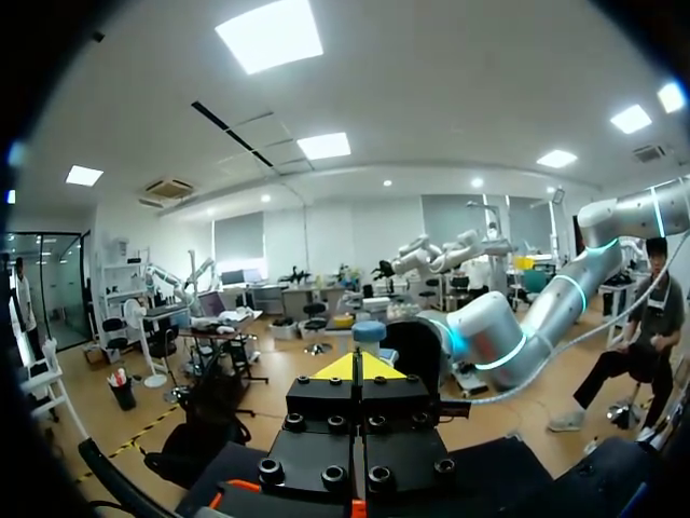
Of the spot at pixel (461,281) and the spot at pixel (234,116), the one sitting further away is the spot at pixel (461,281).
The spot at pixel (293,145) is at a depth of 245 centimeters.
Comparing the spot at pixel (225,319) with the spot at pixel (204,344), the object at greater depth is the spot at pixel (204,344).
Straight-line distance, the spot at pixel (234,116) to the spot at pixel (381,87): 137 centimeters.
